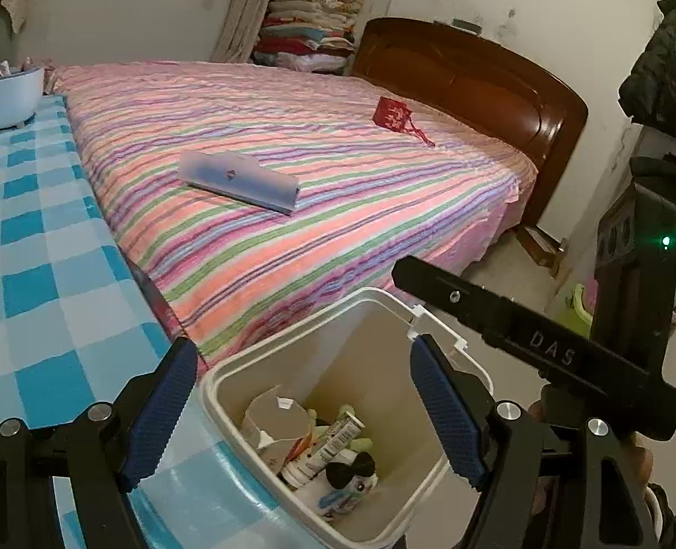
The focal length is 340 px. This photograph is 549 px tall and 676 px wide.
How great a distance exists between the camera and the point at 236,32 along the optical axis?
2.225m

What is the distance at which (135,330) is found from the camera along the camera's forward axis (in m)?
0.229

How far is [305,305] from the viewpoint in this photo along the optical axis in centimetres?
39.1

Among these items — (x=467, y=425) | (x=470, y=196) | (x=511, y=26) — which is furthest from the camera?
(x=511, y=26)

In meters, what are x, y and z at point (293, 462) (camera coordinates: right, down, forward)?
(-0.043, 0.204, 0.329)

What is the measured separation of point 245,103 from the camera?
32.27 inches

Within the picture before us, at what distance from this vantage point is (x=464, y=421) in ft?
0.259

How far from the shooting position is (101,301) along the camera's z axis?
0.772 ft

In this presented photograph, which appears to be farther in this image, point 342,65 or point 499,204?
point 342,65

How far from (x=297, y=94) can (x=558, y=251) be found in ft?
5.124

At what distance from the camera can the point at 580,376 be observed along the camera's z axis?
10.7 centimetres

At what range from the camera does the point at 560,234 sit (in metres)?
1.863

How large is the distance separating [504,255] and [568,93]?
108.4 cm

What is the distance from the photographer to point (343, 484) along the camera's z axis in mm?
306

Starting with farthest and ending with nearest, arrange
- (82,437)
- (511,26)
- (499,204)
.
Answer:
(511,26)
(499,204)
(82,437)

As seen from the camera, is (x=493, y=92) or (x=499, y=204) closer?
(x=499, y=204)

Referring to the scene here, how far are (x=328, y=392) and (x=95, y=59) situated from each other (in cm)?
272.6

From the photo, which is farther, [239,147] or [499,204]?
[499,204]

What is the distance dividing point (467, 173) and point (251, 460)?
96.8 centimetres

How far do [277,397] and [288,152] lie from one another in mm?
435

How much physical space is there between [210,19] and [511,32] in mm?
2334

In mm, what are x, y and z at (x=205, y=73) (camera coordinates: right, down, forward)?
(-477, -749, 1048)

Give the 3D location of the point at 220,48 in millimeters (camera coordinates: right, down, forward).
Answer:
(-943, -1897, 2304)
